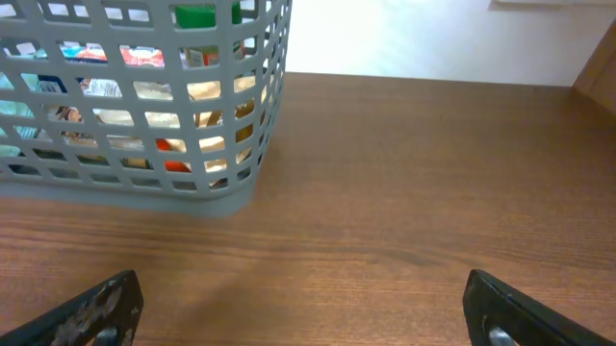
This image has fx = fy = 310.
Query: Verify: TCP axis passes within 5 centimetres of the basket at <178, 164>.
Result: Nope
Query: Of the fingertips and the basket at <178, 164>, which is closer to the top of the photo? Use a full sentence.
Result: The basket at <178, 164> is nearer the top of the photo than the fingertips.
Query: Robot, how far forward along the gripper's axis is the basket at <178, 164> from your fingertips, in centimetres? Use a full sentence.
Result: In the gripper's forward direction, the gap from the tips to the basket at <178, 164> measures 17.0 centimetres.
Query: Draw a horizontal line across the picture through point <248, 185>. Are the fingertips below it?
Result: Yep.
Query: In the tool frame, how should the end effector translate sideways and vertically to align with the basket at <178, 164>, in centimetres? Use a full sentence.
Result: The alignment correction needed for the basket at <178, 164> in the tool frame is 10.8 centimetres to the left and 3.3 centimetres down.
